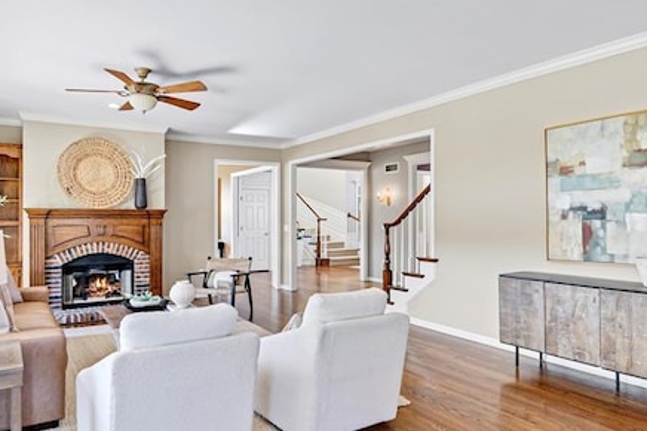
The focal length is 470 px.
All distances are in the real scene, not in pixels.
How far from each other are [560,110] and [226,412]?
3785mm

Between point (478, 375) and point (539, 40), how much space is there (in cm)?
267

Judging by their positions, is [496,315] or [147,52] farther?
[496,315]

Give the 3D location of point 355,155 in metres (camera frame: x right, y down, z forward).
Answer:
(0.59, -1.17, 9.41)

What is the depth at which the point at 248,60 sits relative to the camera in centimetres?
400

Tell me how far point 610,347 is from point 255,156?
594cm

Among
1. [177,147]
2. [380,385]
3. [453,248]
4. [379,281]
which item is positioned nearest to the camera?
[380,385]

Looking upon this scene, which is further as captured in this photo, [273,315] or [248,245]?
[248,245]

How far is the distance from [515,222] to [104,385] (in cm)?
396

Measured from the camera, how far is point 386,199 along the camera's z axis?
30.1 feet

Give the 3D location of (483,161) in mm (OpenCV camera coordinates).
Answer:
(1593, -545, 4993)

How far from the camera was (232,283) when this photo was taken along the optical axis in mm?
5889

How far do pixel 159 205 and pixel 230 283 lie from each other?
1.73 m

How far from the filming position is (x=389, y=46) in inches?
150

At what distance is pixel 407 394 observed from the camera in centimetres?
353

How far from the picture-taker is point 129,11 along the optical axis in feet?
9.74

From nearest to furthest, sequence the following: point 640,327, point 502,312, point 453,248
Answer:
point 640,327 < point 502,312 < point 453,248

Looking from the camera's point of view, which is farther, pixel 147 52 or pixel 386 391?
pixel 147 52

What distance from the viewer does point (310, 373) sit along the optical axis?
252 centimetres

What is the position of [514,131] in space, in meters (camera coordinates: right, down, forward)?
(1.78, -0.79, 4.71)

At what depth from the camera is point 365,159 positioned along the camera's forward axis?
9600 millimetres

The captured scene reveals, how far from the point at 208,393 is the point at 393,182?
7.40 metres

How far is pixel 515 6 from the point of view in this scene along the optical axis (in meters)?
3.19
